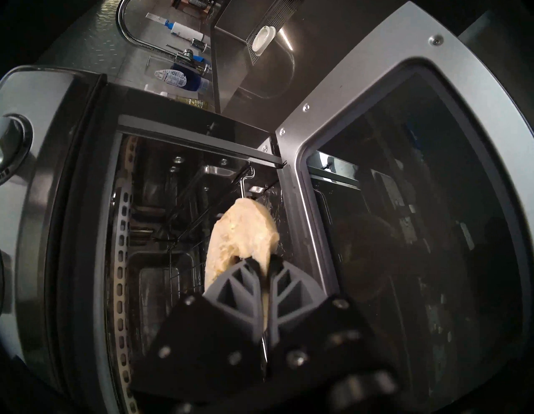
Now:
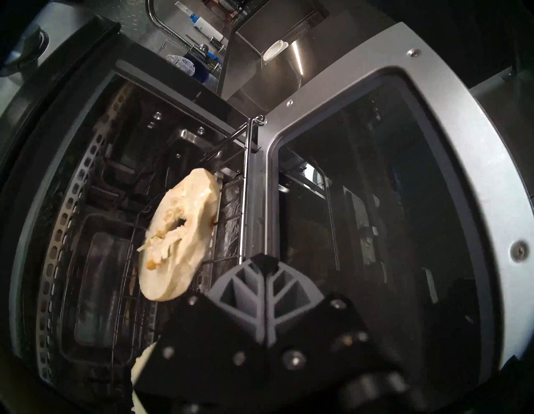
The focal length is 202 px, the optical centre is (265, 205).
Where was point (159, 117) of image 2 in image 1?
[179, 161]
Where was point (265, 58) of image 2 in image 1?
[255, 49]
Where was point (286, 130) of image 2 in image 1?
[310, 139]
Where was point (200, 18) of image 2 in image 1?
[175, 23]
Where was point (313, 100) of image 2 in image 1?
[333, 103]
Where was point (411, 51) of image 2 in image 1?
[431, 38]
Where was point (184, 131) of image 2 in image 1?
[207, 167]
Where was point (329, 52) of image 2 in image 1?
[326, 33]
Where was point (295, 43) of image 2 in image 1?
[283, 26]
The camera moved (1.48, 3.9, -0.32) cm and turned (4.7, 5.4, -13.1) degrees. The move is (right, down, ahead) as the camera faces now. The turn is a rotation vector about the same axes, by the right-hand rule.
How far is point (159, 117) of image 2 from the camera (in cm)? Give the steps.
Match in image 1: (179, 161)
Lens distortion: too large to triangulate
Depth by eye ≈ 18.3 cm
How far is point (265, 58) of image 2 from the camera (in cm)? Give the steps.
Match in image 1: (255, 49)
Lens distortion: too large to triangulate
Depth by eye ≈ 55.5 cm
